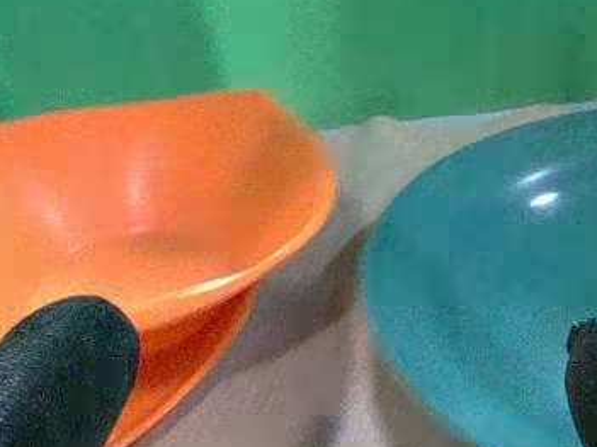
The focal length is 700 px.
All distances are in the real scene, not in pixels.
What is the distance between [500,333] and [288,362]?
0.255 feet

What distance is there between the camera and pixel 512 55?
0.392 metres

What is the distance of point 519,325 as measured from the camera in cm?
24.6

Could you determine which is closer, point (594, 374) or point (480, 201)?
point (594, 374)

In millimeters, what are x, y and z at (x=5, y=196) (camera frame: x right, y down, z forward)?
(-129, -12, 306)

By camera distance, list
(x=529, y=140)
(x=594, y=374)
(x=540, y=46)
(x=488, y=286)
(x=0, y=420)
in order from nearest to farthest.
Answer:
(x=0, y=420)
(x=594, y=374)
(x=488, y=286)
(x=529, y=140)
(x=540, y=46)

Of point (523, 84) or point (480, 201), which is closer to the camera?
point (480, 201)

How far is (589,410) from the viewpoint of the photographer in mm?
91

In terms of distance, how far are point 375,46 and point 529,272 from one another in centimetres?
18.5

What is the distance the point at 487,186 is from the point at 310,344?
104 millimetres

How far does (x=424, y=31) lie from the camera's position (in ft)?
1.290

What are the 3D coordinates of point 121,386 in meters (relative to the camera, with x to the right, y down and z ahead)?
(-0.024, 0.022, 0.093)

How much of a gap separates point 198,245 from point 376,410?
0.379 feet

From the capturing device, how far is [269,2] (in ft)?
1.313

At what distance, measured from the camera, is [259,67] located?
42.1 cm

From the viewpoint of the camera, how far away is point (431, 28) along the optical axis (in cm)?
39.1

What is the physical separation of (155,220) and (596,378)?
255 mm

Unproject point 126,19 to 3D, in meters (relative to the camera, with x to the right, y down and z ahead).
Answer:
(-0.102, -0.120, 0.419)

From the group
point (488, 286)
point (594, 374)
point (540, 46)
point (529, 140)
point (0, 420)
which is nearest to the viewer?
point (0, 420)

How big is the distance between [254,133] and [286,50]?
0.118 m

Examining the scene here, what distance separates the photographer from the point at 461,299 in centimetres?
25.4

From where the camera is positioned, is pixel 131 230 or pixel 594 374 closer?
pixel 594 374

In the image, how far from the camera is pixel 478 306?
253mm
